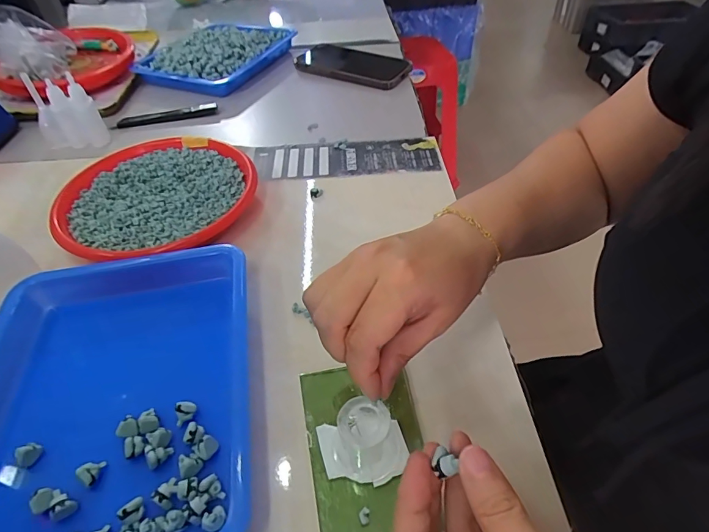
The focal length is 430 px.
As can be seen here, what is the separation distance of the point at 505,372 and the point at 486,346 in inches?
0.80

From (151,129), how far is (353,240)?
1.085ft

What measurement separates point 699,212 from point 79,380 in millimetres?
371

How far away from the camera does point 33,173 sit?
472 millimetres

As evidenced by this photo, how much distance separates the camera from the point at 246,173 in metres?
0.42

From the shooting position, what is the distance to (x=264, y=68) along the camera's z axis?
636mm

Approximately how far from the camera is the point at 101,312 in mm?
333

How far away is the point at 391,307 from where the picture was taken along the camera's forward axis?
199 mm

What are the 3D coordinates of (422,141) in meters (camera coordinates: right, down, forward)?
(0.077, -0.141, 0.484)

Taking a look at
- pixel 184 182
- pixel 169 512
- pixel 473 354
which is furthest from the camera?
pixel 184 182

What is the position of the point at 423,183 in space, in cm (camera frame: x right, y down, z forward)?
(7.0, -8.4, 43.2)

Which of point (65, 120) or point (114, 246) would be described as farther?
point (65, 120)

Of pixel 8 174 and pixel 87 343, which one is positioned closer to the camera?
pixel 87 343

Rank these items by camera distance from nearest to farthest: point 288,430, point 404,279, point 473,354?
1. point 404,279
2. point 288,430
3. point 473,354

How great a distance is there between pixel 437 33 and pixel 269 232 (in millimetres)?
2080

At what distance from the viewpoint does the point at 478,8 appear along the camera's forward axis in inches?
82.97

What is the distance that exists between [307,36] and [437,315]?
25.80 inches

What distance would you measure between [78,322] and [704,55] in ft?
1.40

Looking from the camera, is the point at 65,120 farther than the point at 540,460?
Yes

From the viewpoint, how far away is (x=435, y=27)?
2.08m

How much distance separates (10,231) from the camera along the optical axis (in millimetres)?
403

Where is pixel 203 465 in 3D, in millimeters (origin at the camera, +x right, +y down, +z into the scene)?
(-85, 112, 240)

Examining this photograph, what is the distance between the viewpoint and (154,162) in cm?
43.5
